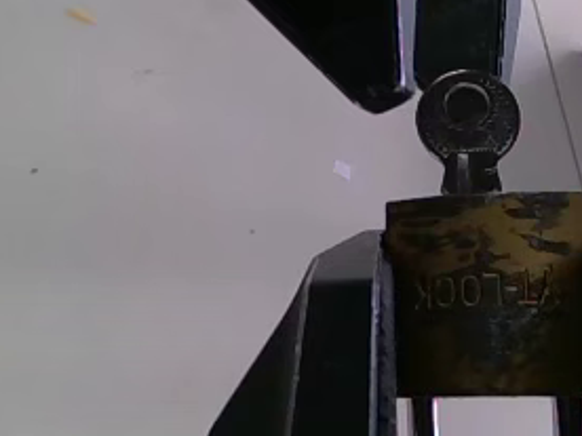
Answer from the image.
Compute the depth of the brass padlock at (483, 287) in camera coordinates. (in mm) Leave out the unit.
90

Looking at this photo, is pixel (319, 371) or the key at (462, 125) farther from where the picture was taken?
key at (462, 125)

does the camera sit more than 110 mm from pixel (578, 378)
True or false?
false

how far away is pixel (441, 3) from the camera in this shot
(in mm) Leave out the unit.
113

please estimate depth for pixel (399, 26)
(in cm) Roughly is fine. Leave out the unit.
10

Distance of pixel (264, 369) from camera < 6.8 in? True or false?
true

